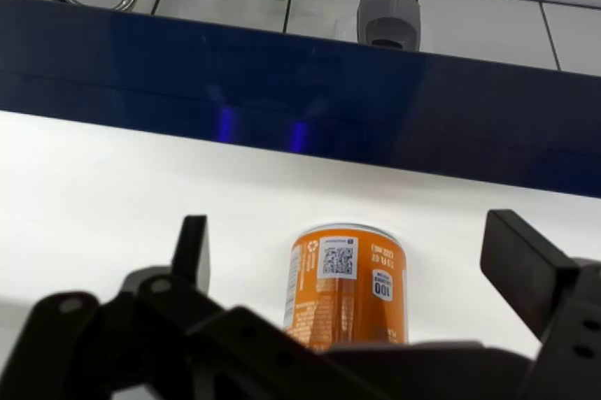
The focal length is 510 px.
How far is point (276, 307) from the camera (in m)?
0.34
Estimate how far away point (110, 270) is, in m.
0.33
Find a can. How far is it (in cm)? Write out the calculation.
Position in the image: (347, 289)
Edges: (288, 287), (405, 286)
Span in the image = √((405 − 288)² + (287 − 286)²) = 117 px
Real span ≈ 5.4 cm
Depth = focal length × real span / span in the image = 510 × 5.4 / 117 = 23.5 cm
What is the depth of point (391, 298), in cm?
22.7
